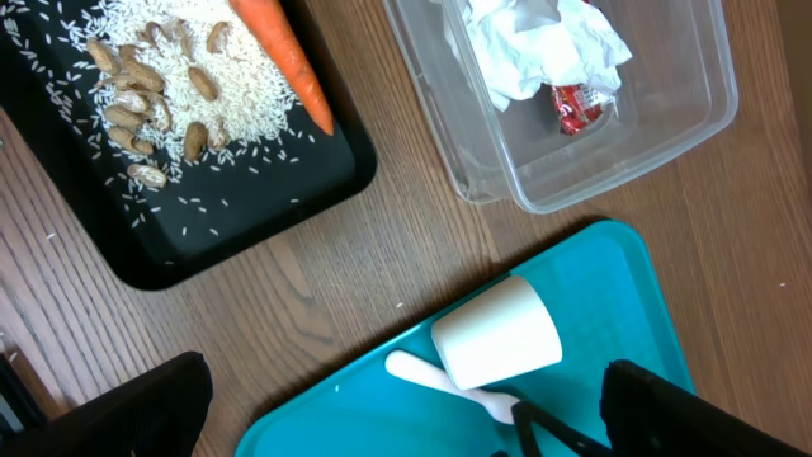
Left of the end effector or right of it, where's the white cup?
right

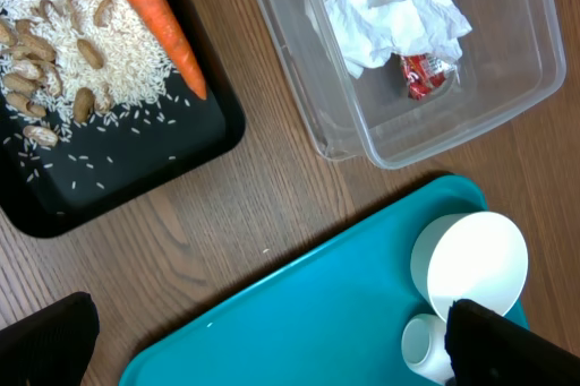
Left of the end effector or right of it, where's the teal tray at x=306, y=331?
right

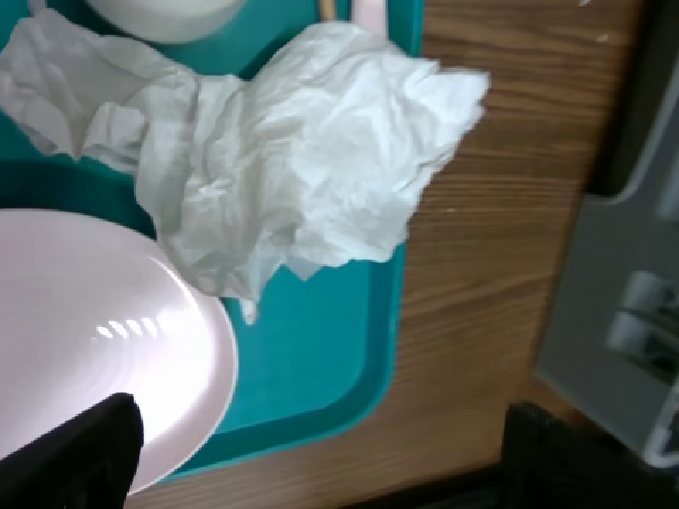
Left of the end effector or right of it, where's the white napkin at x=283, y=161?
left

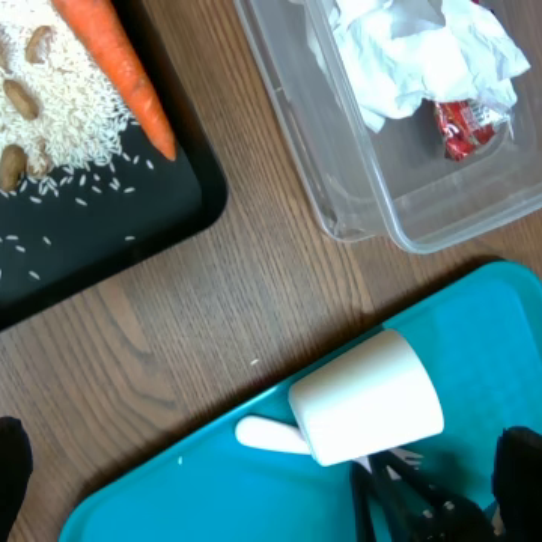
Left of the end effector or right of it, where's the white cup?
right

